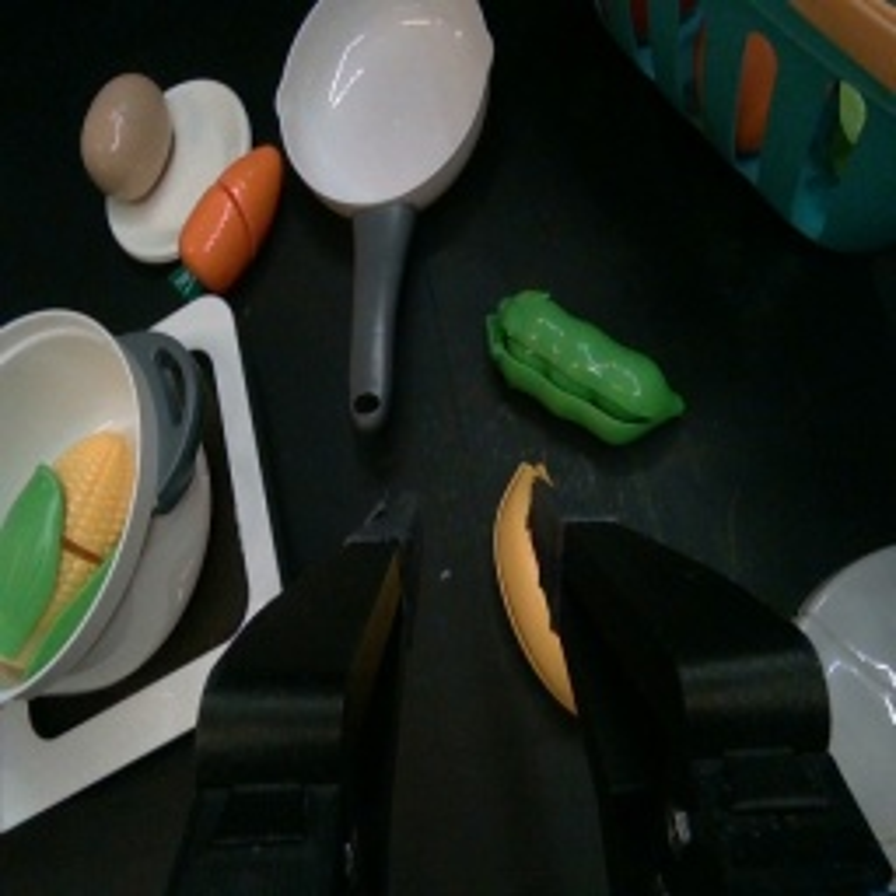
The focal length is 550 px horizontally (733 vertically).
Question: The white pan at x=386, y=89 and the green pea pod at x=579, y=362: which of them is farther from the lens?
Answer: The white pan

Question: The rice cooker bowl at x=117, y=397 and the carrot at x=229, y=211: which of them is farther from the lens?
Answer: The carrot

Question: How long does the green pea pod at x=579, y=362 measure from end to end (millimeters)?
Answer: 88 millimeters

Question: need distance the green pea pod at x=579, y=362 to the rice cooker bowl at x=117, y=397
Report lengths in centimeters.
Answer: 20.6 centimeters

